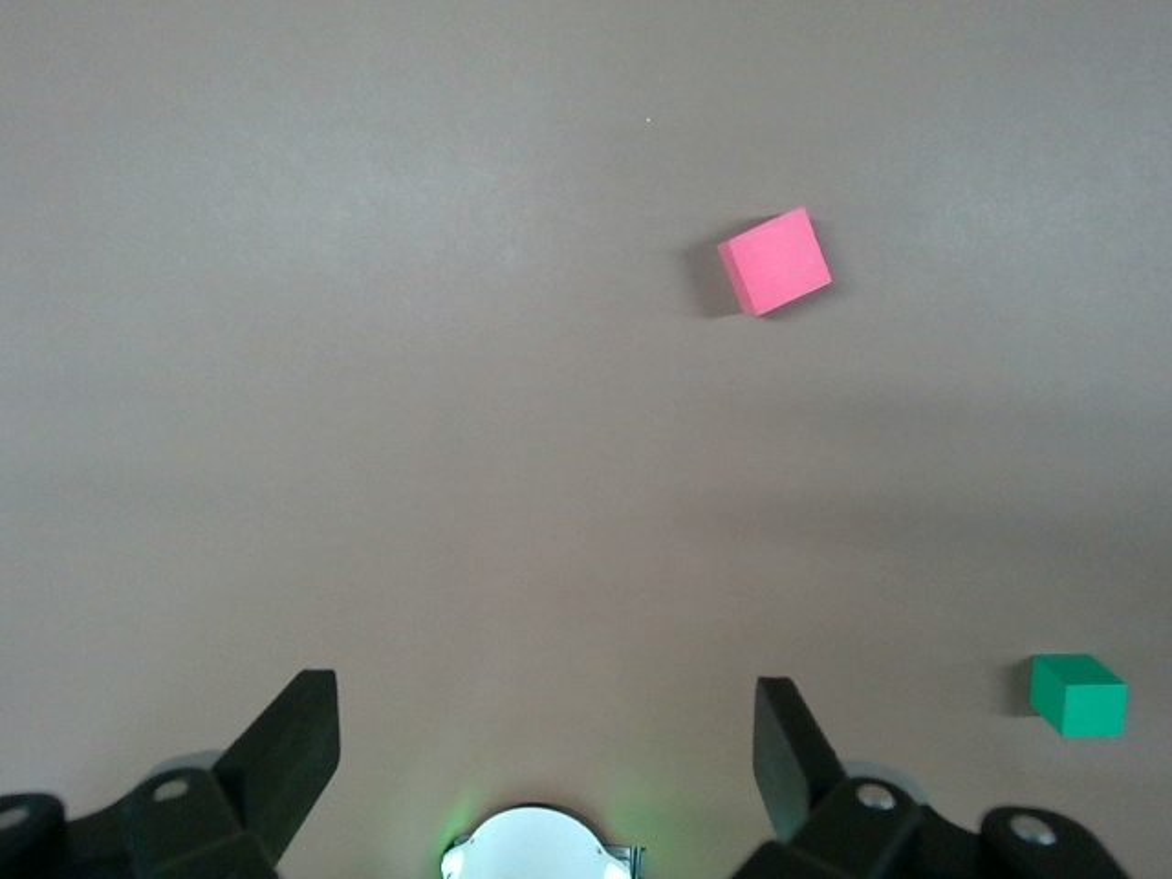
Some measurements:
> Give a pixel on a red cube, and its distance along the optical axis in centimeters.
(777, 264), 52 centimetres
